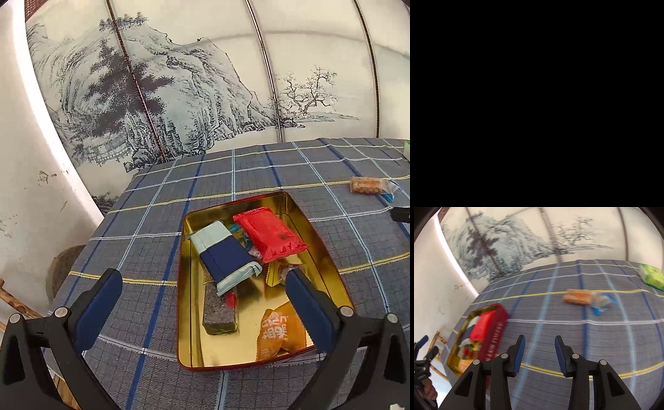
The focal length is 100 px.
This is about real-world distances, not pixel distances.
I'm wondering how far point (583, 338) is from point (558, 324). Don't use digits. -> Six centimetres
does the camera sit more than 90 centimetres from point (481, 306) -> No
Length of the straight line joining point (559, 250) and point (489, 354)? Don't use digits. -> Sixty-five centimetres
